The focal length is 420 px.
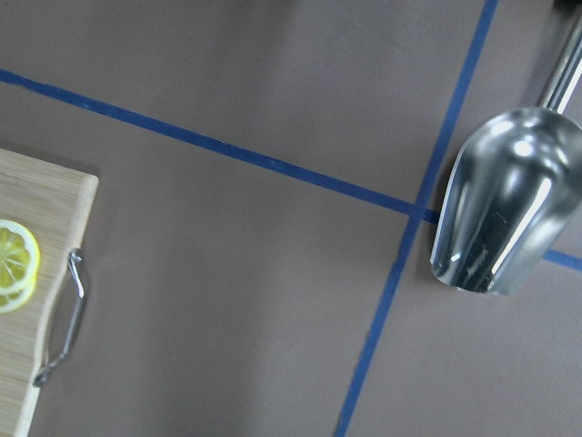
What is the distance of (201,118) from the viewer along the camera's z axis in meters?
0.35

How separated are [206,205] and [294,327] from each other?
0.13m

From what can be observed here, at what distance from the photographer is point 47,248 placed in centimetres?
33.7

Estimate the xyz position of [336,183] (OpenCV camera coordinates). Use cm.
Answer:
(3.7, -2.8, 34.9)

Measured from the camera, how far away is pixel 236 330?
35.4 centimetres

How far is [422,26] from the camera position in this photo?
0.34 metres

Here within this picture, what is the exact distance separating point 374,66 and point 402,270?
0.17m

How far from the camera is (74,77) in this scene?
351 mm

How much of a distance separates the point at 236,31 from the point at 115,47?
0.10 metres

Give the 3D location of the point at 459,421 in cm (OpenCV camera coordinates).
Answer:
(14.0, 17.2, 35.2)

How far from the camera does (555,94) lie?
0.30 meters

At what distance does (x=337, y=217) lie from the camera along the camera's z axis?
13.76 inches

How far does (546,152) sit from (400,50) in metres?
0.14

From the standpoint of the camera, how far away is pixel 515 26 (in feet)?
1.12

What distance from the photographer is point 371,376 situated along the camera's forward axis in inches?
13.87

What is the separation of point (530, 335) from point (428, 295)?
91 mm

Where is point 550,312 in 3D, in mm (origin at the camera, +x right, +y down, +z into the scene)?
(215, 79, 348)

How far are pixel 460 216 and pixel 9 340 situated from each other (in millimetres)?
373
